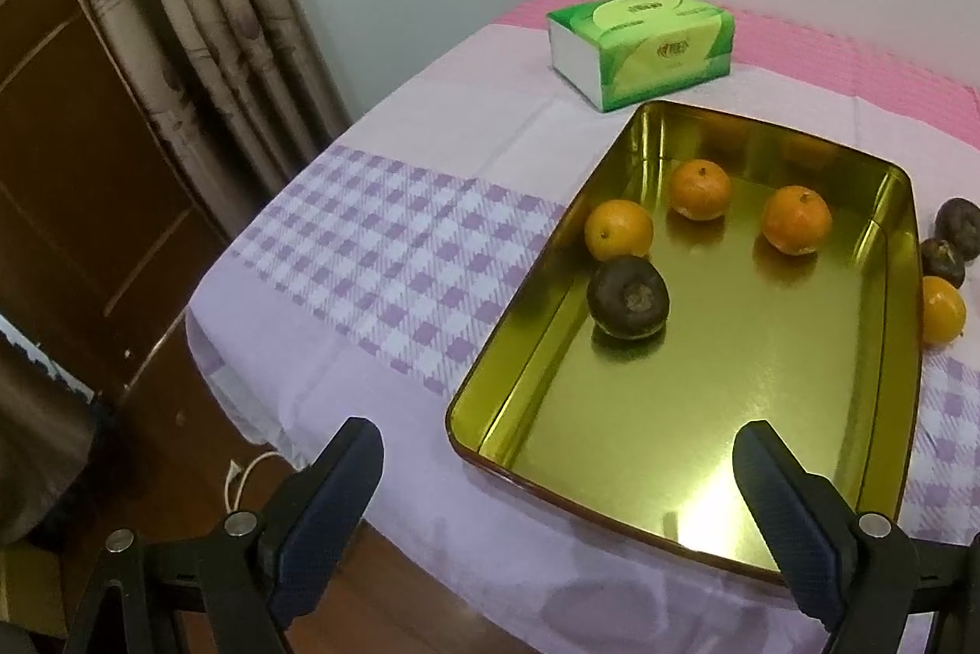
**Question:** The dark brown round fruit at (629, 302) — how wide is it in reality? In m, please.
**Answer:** The physical width of the dark brown round fruit at (629, 302) comes out to 0.039 m.

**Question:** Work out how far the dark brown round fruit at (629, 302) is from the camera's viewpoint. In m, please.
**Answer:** The distance between the lens and the dark brown round fruit at (629, 302) is 0.223 m.

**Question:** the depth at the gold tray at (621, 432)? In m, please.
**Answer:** Judging by eye, the gold tray at (621, 432) is 0.211 m from the camera.

